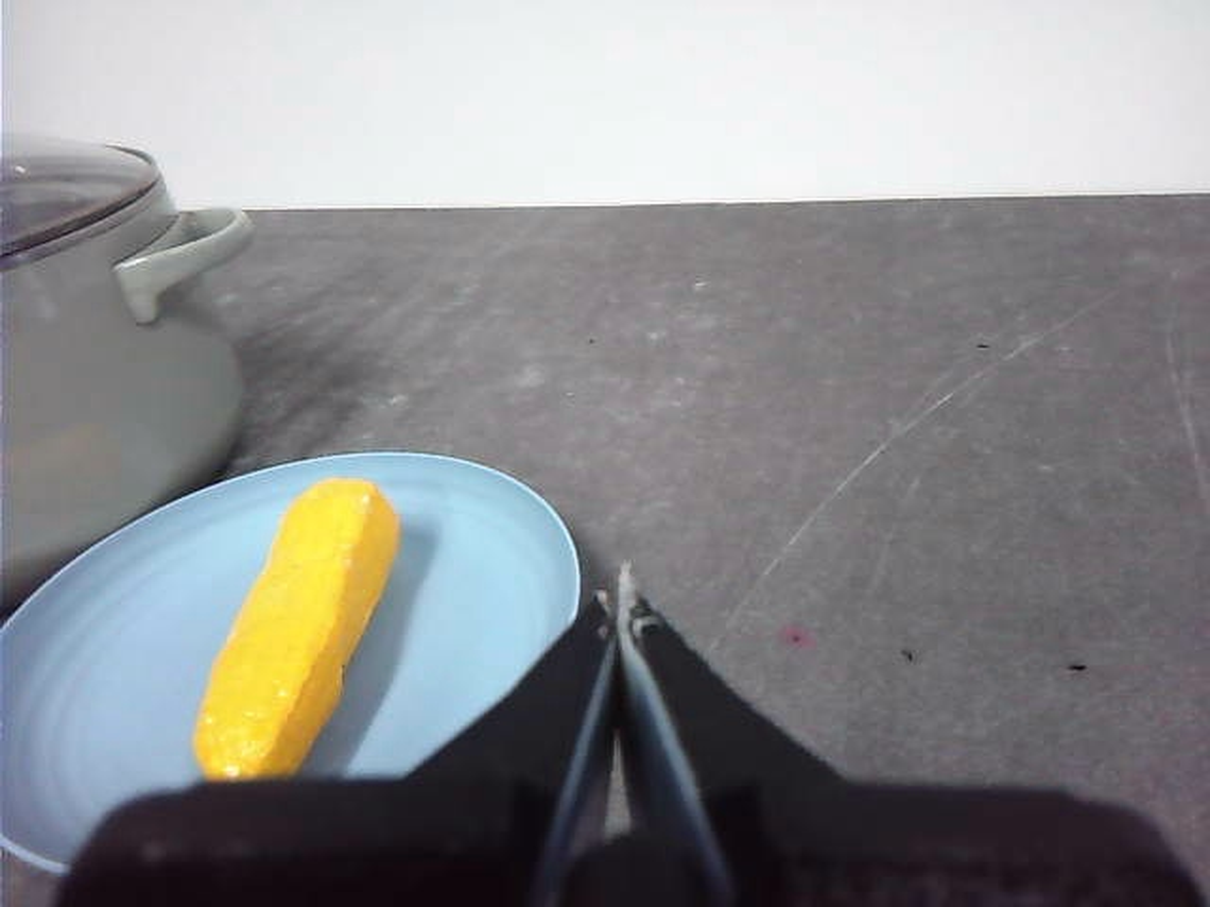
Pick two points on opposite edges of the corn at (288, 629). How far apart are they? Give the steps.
Physical size ~ 3.9 cm
Endpoints: (242, 607), (348, 658)
Apparent size = sqrt((348 - 242)**2 + (658 - 607)**2) = 118 px
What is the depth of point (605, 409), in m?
0.452
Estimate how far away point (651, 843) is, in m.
0.093
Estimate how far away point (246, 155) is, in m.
0.819
